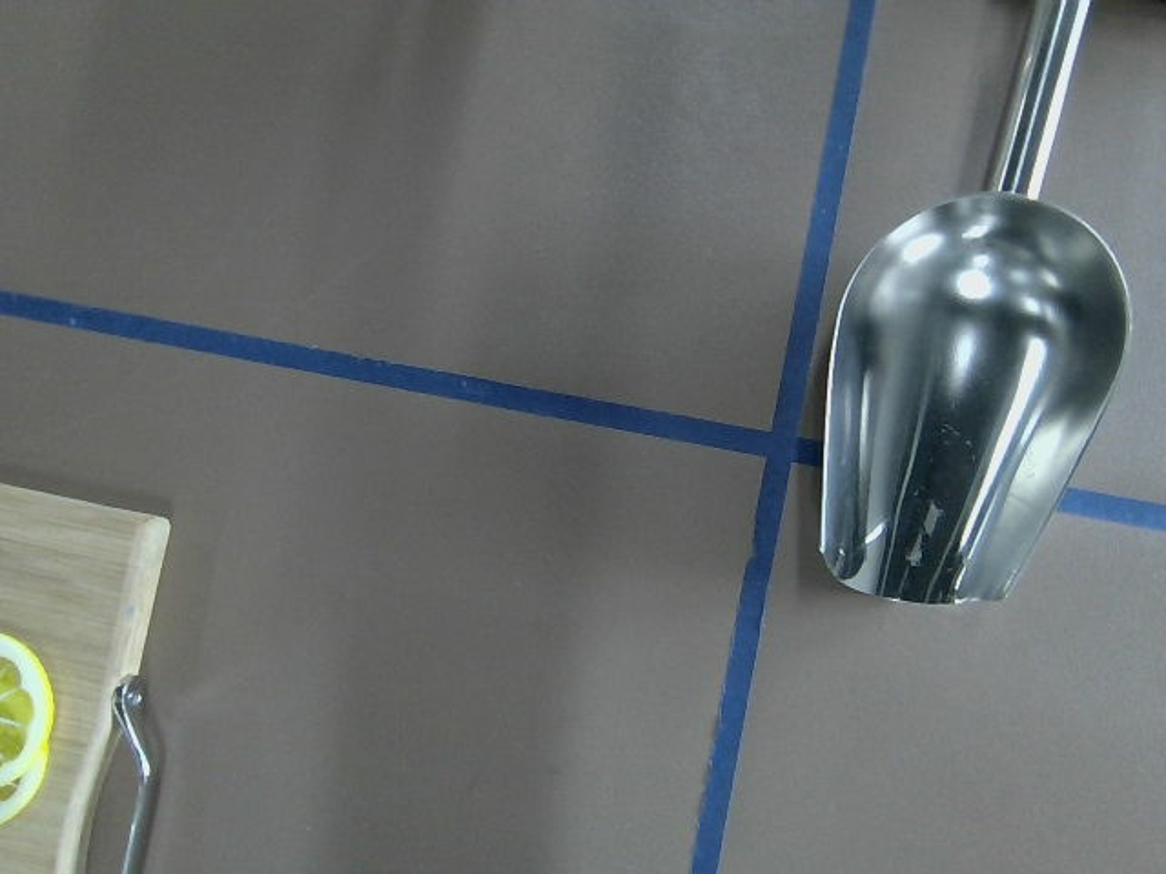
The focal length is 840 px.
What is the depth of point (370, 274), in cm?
33.8
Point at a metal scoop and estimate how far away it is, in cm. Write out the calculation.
Position in the image: (964, 403)
Endpoints: (864, 259), (1126, 347)
Size in pixels = sqrt((1126 - 864)**2 + (347 - 259)**2) = 276 px
Physical size ~ 9.2 cm
Depth = focal length * physical size / size in pixels = 840 * 9.2 / 276 = 28.0 cm
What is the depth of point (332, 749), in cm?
32.8
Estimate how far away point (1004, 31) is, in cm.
33.1
